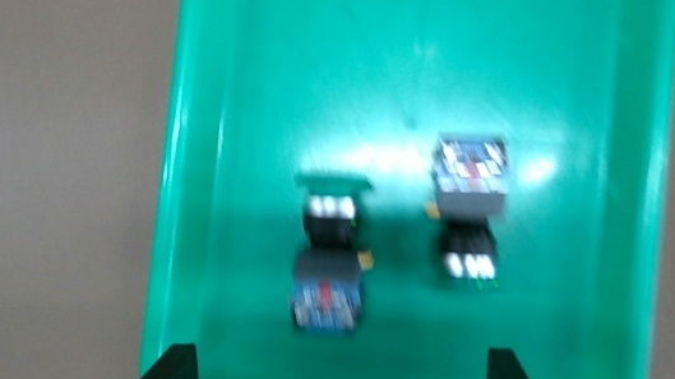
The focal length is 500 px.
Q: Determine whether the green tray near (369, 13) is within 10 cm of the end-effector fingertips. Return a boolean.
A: false
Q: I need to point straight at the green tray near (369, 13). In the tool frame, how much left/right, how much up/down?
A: right by 0.6 cm / up by 13.9 cm
